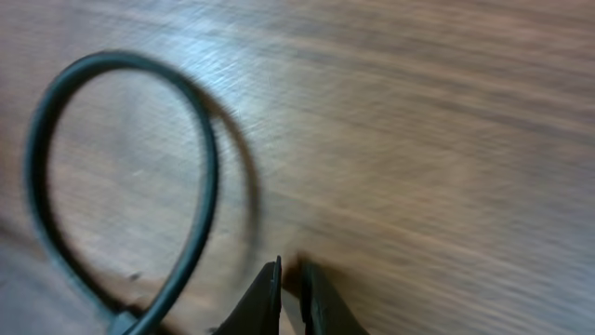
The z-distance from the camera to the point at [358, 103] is 9.0 centimetres.
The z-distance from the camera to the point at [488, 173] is 8.3 centimetres.
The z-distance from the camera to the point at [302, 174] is 9.6 centimetres.
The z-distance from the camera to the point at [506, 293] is 8.3 centimetres.
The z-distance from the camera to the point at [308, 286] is 9.2 centimetres.
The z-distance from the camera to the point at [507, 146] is 8.1 centimetres.
